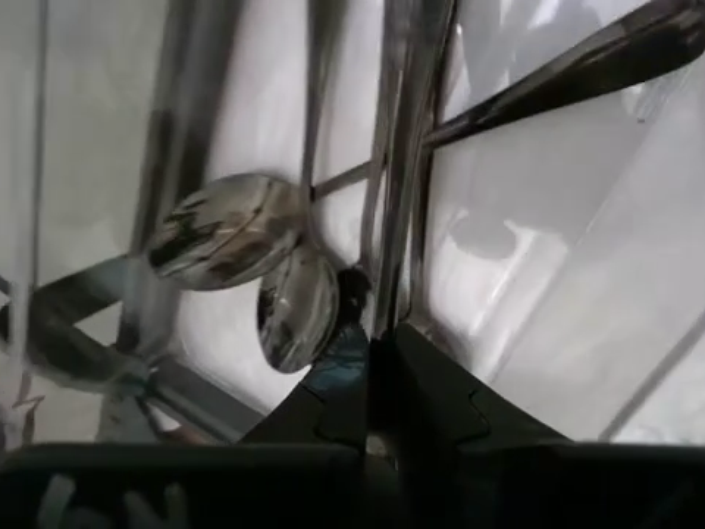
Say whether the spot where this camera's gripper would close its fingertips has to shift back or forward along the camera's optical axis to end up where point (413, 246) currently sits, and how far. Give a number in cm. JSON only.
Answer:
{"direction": "forward", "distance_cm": 7.2}

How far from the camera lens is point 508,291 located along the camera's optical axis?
0.580 feet

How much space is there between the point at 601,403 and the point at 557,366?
2.1 centimetres

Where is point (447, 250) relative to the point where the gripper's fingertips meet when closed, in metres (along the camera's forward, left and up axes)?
(0.069, -0.030, 0.025)

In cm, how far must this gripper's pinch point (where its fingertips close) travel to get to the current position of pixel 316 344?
8.0

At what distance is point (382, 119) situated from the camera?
0.166 meters

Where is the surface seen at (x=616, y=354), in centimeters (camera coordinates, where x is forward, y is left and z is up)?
(17.2, -9.4, -3.2)

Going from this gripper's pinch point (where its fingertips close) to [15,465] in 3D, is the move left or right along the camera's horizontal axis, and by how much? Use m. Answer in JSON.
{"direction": "left", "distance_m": 0.030}

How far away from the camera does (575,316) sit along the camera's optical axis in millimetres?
173

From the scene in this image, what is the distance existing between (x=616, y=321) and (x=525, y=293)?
0.031 meters

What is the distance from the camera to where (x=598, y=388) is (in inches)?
7.05

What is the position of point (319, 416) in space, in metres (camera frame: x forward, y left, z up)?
(0.064, 0.005, -0.021)

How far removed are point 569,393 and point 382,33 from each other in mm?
147

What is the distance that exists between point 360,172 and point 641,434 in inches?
5.60

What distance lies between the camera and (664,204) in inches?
5.95

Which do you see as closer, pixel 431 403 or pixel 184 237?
pixel 431 403

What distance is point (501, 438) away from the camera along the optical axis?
5.9 cm

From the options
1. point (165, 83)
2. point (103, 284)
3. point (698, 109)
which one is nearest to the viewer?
point (698, 109)

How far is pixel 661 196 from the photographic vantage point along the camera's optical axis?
15.1 centimetres

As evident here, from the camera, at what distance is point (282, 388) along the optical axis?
9.17 inches

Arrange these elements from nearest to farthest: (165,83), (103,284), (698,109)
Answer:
(698,109) → (165,83) → (103,284)

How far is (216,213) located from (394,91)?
3.07 inches

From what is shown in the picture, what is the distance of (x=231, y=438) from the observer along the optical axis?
0.231m

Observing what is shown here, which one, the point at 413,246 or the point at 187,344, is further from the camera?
the point at 187,344

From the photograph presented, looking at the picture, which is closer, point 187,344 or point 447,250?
point 447,250

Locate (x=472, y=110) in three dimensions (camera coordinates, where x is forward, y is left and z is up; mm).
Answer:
(157, -39, 50)

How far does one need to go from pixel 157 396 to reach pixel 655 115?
24.3 centimetres
